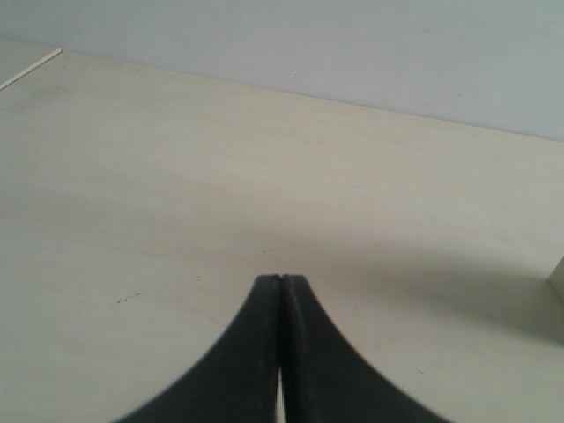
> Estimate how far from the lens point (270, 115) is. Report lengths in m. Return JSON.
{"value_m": 0.597}
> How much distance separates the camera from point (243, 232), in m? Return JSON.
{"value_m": 0.396}
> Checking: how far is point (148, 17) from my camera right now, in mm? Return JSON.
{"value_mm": 629}
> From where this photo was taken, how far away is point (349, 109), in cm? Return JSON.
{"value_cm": 65.3}
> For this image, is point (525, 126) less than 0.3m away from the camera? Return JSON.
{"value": false}
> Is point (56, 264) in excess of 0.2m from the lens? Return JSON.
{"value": true}
